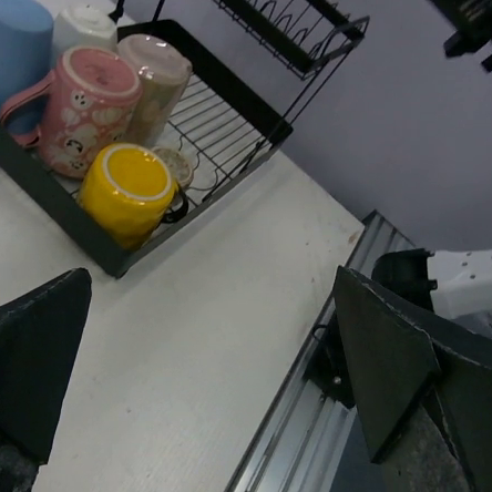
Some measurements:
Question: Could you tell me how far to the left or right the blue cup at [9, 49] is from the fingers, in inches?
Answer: My estimate is 7.8 inches left.

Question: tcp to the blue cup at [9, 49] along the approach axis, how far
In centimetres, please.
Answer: It's 31.4 centimetres.

